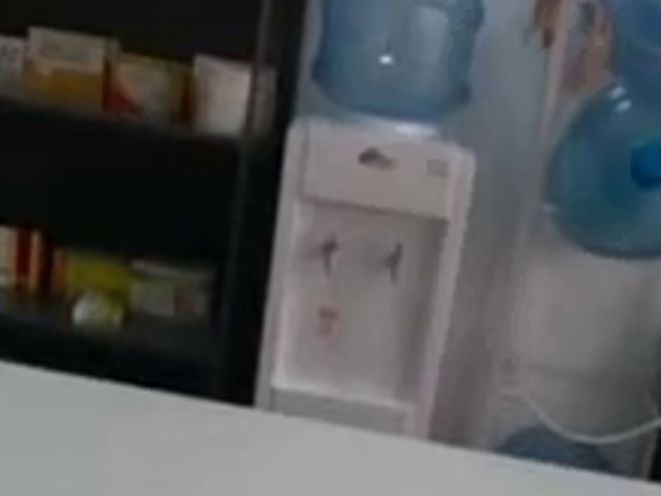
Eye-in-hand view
| the surface at (28, 244) depth | 1.9 metres |
| depth at the surface at (368, 184) | 1.6 metres |
| less depth (the surface at (184, 64) vs the surface at (581, 46)) | The surface at (581, 46) |
